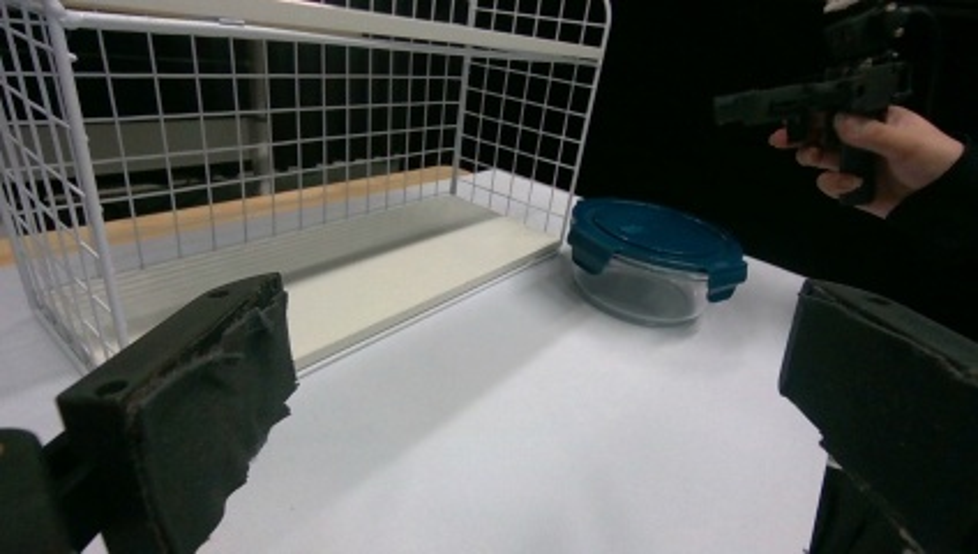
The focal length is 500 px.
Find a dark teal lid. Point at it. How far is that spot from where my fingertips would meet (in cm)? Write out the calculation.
Where the fingertips would meet: pixel (531, 310), depth ~ 11.4 cm
Dark teal lid: pixel (640, 231), depth ~ 41.8 cm
Ahead = object depth - fingertip depth = 41.8 - 11.4 = 30.4 cm
Right of the fingertips ~ 11.6 cm
Down from the fingertips ~ -4.5 cm
Straight-line distance = sqrt(ahead**2 + right**2 + down**2) = sqrt(30.4**2 + 11.6**2 + (-4.5)**2) = 32.8 cm
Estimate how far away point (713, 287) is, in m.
0.395
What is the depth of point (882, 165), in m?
0.403
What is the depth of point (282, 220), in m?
0.476
